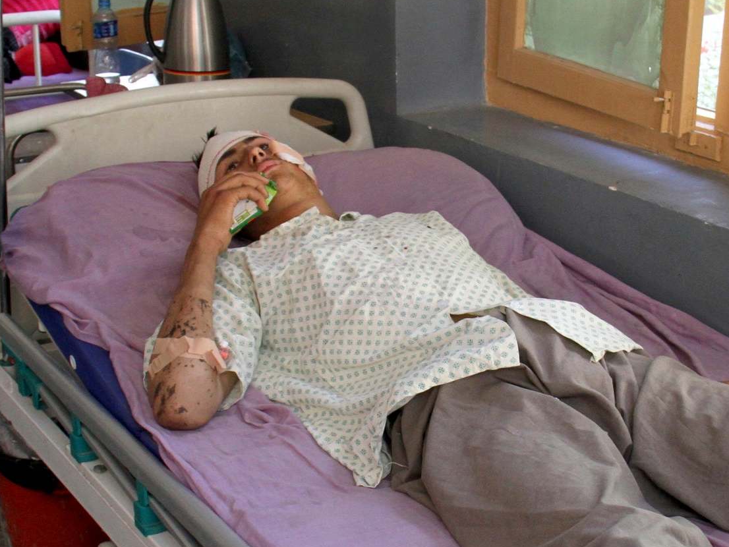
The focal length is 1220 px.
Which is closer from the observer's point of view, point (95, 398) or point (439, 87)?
point (95, 398)

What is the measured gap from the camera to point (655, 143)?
273cm

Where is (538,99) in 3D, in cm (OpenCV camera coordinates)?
(43, -43, 304)

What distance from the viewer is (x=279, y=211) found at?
8.01 feet

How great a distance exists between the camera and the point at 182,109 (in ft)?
9.50

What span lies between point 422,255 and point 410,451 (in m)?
0.50

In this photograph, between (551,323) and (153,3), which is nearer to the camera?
(551,323)

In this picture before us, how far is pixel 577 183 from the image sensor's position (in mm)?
2594

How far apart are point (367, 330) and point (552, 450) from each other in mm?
468

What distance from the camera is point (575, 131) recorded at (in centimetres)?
294

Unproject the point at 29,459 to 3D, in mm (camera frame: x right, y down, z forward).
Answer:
(-625, 348, 2281)

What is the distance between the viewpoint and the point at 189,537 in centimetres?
179

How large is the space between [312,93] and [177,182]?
0.50m

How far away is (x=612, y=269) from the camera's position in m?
2.55

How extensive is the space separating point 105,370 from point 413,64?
1.34 m

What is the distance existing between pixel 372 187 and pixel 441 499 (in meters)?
1.11

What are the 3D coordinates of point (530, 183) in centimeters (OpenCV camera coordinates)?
(37, -20, 272)

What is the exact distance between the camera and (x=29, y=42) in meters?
4.20

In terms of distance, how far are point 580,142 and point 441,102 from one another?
0.44m

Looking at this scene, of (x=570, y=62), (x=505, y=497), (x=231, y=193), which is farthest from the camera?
(x=570, y=62)

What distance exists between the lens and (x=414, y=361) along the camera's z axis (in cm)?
194

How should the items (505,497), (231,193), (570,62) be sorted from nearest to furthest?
(505,497)
(231,193)
(570,62)

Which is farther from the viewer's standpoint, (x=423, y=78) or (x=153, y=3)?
(x=153, y=3)
